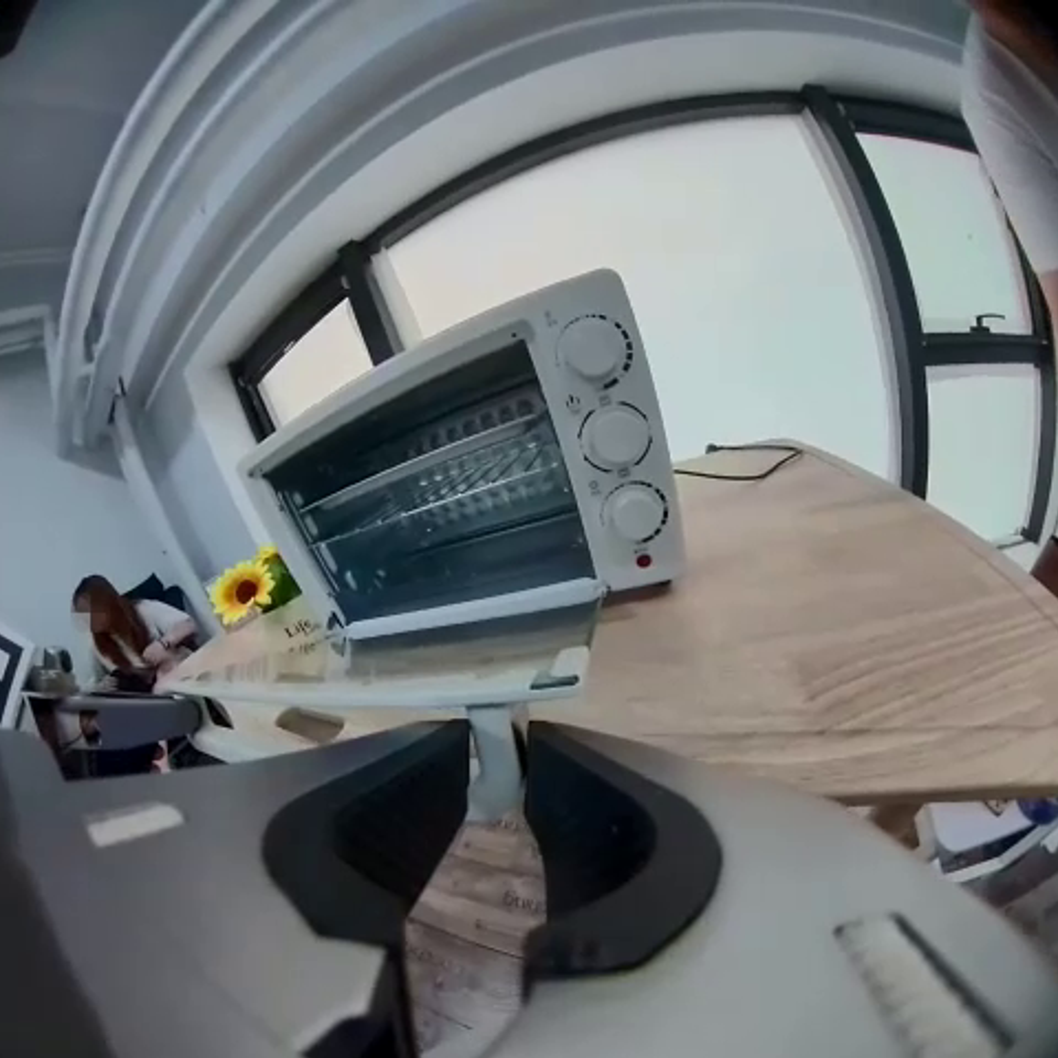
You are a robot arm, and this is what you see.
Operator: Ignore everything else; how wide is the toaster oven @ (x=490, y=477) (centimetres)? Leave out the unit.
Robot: 25.1
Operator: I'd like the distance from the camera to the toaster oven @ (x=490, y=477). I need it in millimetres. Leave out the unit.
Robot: 293
